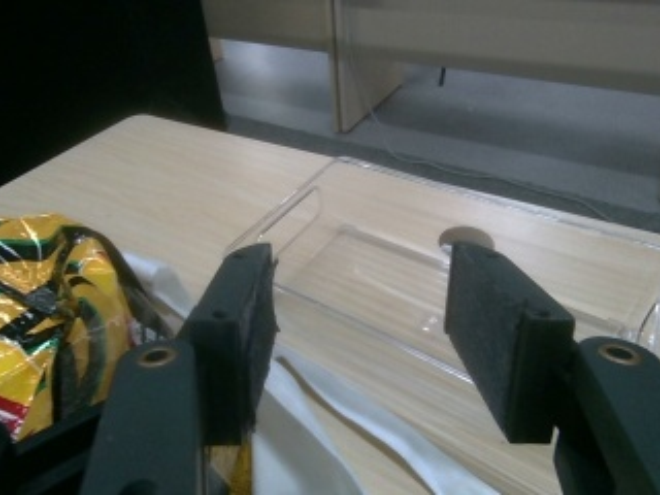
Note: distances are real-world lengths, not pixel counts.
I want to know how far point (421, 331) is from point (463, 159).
About 145.3 cm
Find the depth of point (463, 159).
About 168.0 cm
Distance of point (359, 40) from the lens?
About 160.4 cm
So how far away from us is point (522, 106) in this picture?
About 195.3 cm
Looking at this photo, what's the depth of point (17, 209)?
About 51.5 cm
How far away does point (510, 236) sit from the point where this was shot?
About 41.7 cm
